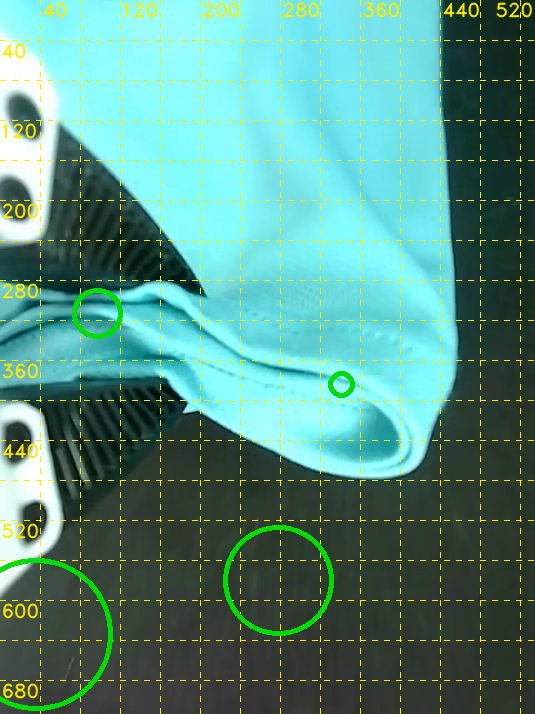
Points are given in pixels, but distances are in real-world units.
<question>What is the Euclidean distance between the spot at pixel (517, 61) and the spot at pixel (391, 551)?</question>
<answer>15.0 centimetres</answer>
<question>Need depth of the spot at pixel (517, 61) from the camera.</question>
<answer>15.1 centimetres</answer>
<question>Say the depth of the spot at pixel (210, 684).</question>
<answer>16.2 centimetres</answer>
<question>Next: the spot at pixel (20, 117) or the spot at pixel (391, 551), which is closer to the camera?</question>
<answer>the spot at pixel (20, 117)</answer>
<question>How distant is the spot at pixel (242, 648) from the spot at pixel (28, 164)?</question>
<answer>15.0 centimetres</answer>
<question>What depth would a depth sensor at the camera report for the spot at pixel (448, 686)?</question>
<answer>14.4 centimetres</answer>
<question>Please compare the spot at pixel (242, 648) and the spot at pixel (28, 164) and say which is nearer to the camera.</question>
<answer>the spot at pixel (28, 164)</answer>
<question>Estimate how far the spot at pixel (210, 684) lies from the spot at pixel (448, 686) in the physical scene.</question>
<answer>7.3 centimetres</answer>
